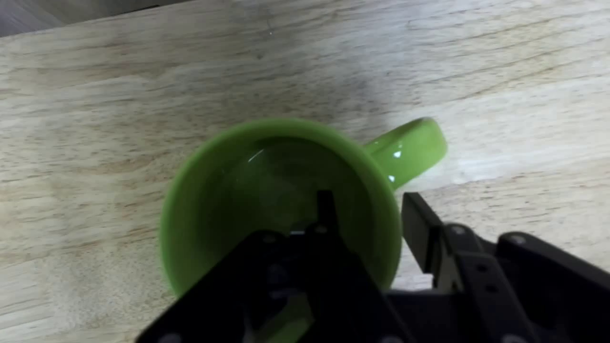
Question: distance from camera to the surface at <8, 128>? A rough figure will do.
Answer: About 218 millimetres

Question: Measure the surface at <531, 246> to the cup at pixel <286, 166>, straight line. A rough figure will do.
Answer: About 132 millimetres

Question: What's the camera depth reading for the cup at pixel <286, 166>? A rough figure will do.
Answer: About 211 millimetres

